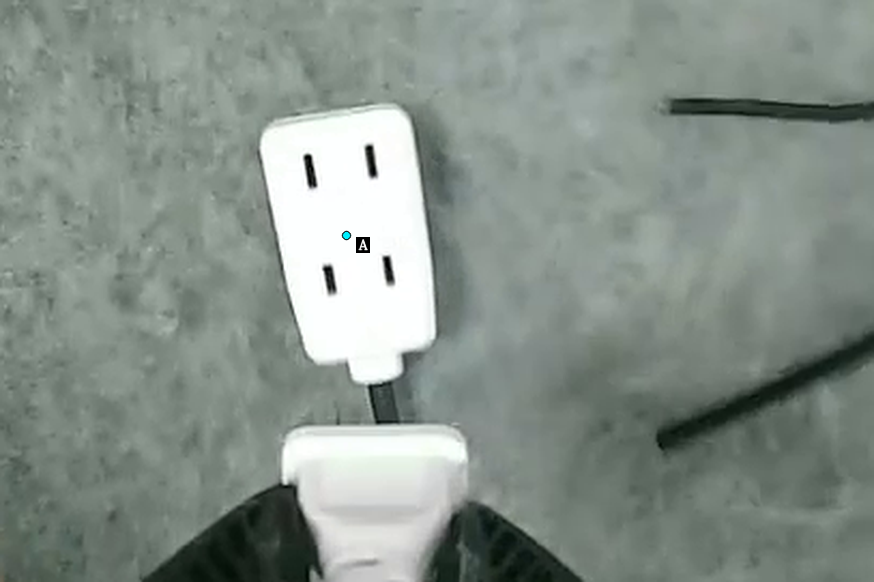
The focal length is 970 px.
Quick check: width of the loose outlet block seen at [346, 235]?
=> Approximately 1.2 in.
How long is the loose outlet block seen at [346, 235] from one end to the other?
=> My estimate is 2.3 in.
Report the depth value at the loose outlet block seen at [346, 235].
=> Roughly 7.8 in.
